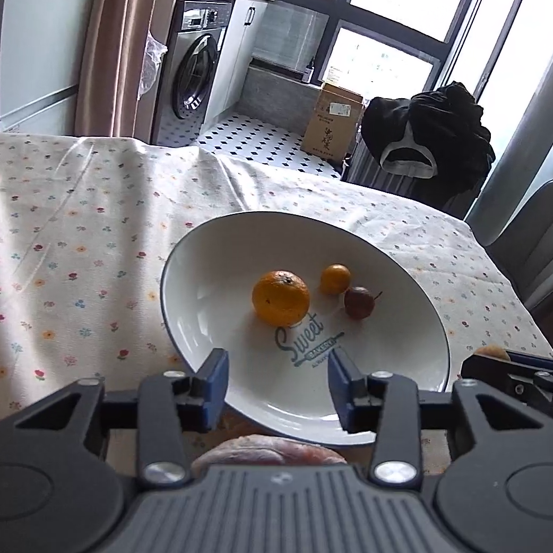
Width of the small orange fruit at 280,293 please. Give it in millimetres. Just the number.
40
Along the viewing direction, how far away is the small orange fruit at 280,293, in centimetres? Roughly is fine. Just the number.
27
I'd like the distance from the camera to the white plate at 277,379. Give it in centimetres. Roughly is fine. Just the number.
25
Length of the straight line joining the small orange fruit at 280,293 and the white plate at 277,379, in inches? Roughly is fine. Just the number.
2
